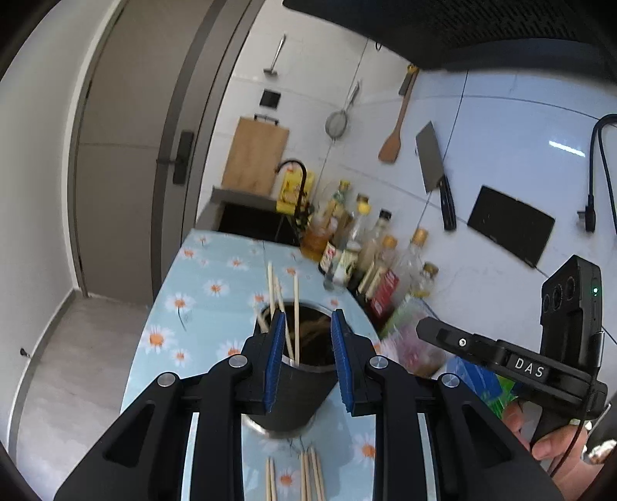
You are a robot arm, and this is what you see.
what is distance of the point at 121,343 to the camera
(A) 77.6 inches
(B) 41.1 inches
B
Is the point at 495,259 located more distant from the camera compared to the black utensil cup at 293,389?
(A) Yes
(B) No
A
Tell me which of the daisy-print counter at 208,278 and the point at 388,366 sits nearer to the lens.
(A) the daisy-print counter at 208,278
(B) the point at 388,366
B
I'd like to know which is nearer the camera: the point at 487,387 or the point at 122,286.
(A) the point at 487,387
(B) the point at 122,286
A
